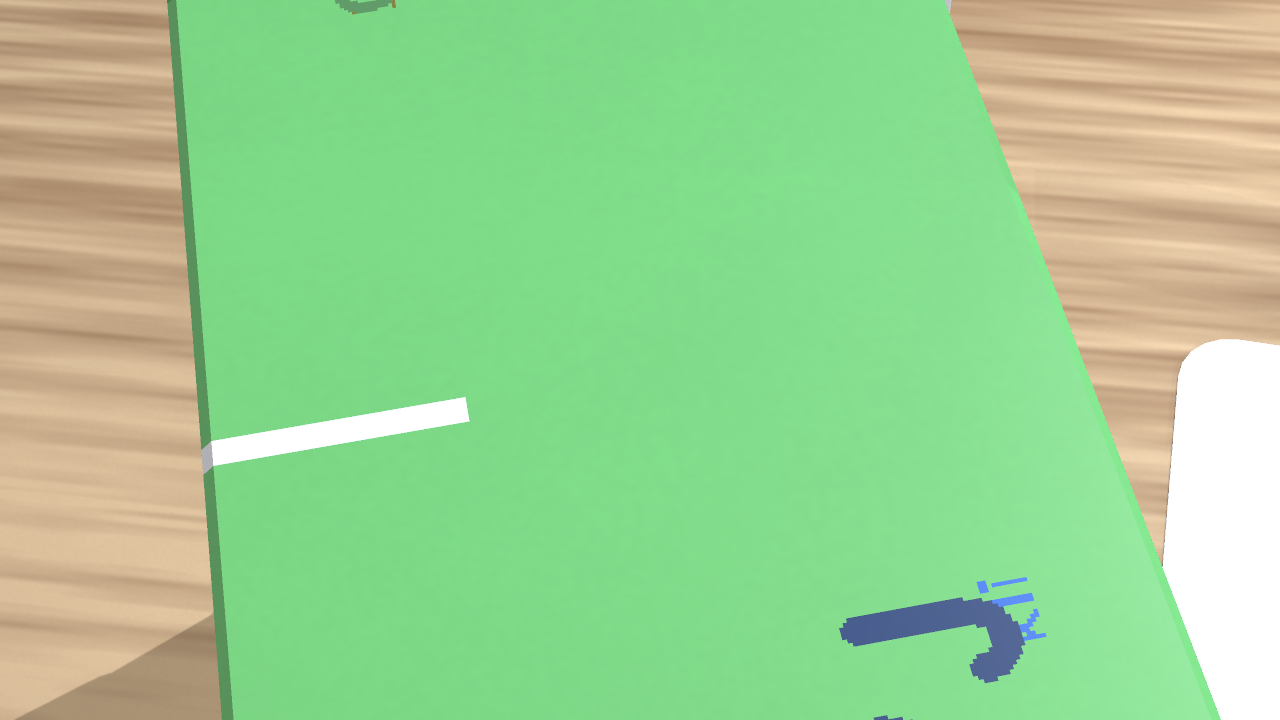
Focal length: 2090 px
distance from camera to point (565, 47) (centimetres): 15.0
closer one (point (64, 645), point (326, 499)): point (326, 499)
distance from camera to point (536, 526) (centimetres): 12.7
